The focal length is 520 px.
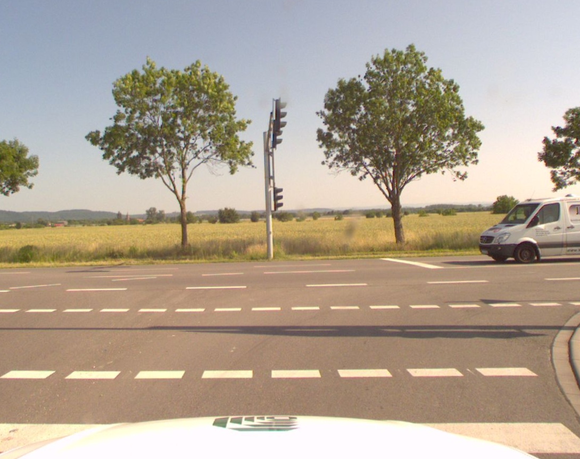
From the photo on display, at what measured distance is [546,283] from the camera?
12.6 meters

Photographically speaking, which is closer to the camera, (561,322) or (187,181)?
(561,322)

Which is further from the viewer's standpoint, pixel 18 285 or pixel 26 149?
pixel 26 149

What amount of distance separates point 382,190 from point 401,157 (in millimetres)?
2536

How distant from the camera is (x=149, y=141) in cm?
3577

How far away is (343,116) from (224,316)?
27505mm

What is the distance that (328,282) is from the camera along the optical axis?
1339cm

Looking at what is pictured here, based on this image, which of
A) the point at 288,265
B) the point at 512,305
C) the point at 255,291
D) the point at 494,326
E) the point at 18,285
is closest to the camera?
the point at 494,326

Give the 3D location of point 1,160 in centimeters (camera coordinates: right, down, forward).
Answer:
(-1873, -439, 3178)

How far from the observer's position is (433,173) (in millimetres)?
38290

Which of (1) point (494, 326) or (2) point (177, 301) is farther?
(2) point (177, 301)

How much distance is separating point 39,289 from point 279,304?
6.83 metres

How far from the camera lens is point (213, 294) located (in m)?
11.3

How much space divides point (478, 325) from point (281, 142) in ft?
52.4

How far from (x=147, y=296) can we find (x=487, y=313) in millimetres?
6786

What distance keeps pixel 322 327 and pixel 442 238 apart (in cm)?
3063

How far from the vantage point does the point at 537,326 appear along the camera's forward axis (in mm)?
7492

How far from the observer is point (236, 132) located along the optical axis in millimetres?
31499

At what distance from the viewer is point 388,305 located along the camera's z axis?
371 inches

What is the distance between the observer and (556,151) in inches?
1425

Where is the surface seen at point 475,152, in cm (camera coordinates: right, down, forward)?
(1106, -460, 3214)

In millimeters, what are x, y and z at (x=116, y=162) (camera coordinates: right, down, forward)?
(-11126, -4217, 31805)

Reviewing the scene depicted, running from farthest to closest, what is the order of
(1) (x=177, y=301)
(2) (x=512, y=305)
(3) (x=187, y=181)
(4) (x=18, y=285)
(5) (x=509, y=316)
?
(3) (x=187, y=181) > (4) (x=18, y=285) > (1) (x=177, y=301) > (2) (x=512, y=305) > (5) (x=509, y=316)
